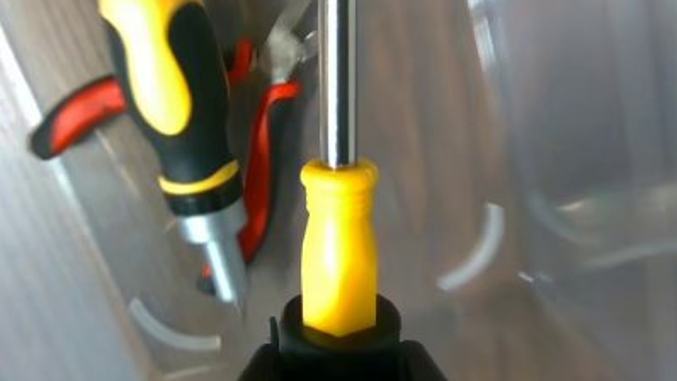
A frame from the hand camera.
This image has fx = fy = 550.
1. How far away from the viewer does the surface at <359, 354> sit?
It's roughly 79 millimetres from the lens.
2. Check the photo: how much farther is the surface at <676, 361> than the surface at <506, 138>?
Around 31 millimetres deeper.
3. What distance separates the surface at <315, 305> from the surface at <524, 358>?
It comes to 180 millimetres.
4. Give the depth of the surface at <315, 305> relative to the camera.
The depth is 84 millimetres.
